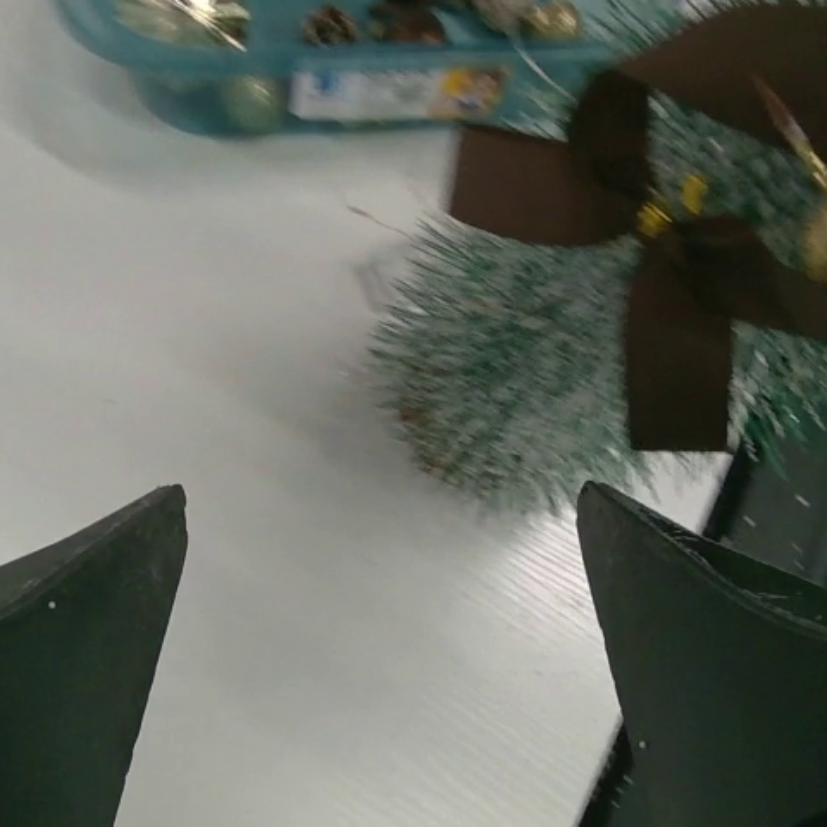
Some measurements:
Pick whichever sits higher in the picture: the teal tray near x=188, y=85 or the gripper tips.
the teal tray near x=188, y=85
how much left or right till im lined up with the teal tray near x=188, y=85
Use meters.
left by 0.110 m
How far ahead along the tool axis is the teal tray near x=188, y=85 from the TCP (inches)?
12.0 in
